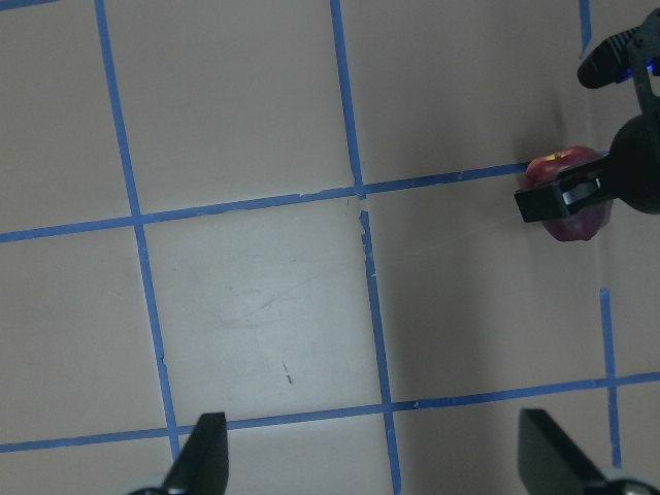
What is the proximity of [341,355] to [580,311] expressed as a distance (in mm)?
254

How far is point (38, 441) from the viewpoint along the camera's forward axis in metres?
0.541

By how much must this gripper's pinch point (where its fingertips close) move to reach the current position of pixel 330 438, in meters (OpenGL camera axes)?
(-0.015, -0.151, -0.368)

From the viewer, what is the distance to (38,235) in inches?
20.25

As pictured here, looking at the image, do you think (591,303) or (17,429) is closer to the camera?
(591,303)

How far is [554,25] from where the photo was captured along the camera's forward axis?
471 millimetres

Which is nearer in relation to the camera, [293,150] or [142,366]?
[293,150]

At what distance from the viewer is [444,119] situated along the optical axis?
0.486 metres

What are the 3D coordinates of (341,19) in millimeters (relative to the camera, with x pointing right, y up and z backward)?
(9, 231, -479)

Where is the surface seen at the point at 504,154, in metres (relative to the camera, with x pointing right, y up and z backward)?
(0.175, 0.097, -0.487)

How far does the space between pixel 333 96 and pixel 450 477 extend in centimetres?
43.0

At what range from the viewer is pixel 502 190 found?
49.1cm

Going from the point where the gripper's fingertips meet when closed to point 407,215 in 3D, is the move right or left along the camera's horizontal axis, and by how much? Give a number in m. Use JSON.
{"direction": "right", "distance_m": 0.066}

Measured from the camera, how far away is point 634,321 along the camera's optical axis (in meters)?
0.499

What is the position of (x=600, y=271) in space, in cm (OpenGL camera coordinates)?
(27.8, -2.3, -49.5)

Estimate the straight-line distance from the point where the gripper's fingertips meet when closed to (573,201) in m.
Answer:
0.299

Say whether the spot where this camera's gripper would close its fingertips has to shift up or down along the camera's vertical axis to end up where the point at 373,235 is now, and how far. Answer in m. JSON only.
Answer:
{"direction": "up", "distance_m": 0.072}

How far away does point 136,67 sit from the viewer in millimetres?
491

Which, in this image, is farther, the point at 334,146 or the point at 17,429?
the point at 17,429

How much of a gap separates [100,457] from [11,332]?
171mm

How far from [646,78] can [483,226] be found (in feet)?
0.692

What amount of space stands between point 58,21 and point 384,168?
36.7cm

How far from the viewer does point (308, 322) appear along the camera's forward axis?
1.688 ft

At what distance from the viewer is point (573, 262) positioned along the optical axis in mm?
495

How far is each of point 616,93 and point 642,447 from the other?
37.5cm
